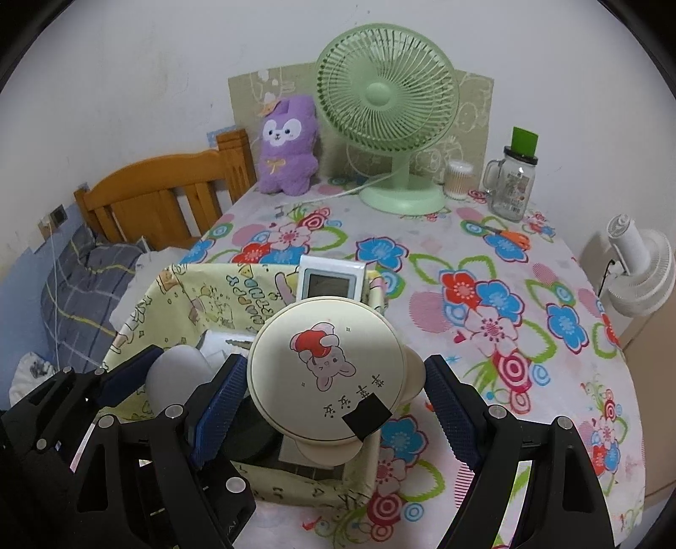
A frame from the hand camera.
distance from the spot at 248,218 to the cream round case at pixel 325,376: 42.4 centimetres
estimated depth of the cream round case at pixel 325,376: 11.0 centimetres
depth reading for the spot at 545,189: 46.8 centimetres
